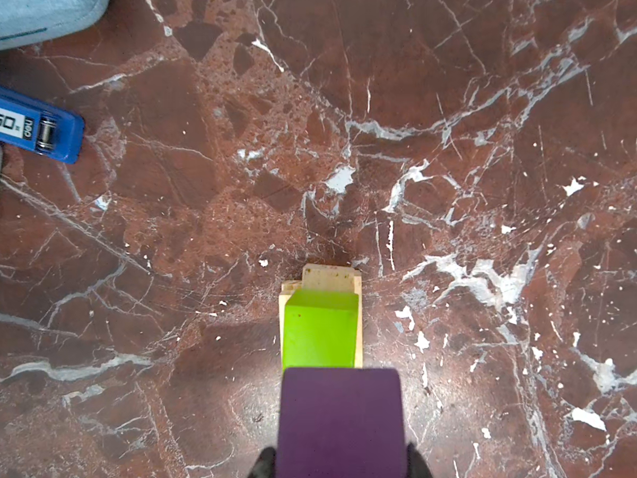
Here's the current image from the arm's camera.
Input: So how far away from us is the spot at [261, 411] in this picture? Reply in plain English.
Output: From the viewpoint of this photo, the spot at [261, 411] is 10.7 inches away.
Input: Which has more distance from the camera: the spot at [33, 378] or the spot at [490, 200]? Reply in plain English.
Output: Comparing the spot at [490, 200] with the spot at [33, 378], the object at greater depth is the spot at [33, 378].
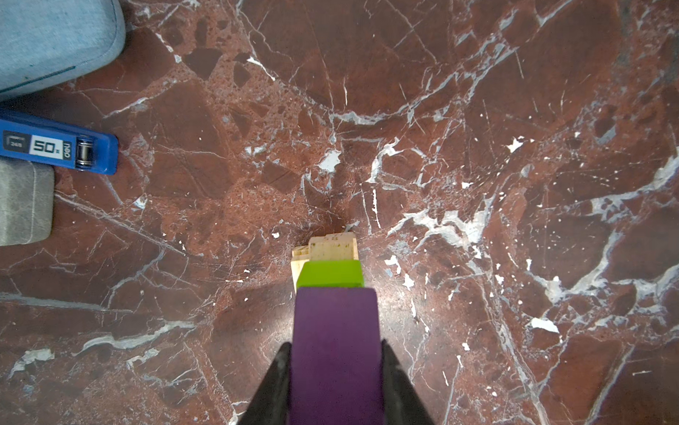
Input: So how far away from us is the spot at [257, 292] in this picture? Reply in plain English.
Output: From the viewpoint of this photo, the spot at [257, 292] is 9.0 inches away.
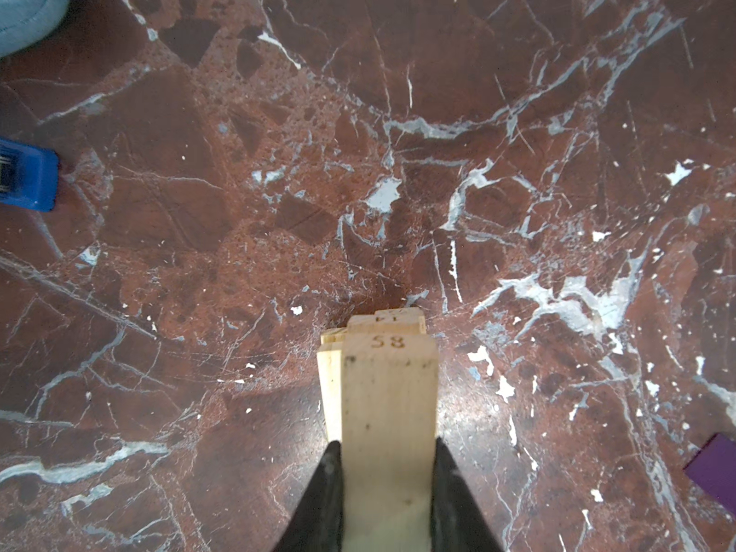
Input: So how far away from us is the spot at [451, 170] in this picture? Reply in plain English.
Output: From the viewpoint of this photo, the spot at [451, 170] is 6.6 inches away.
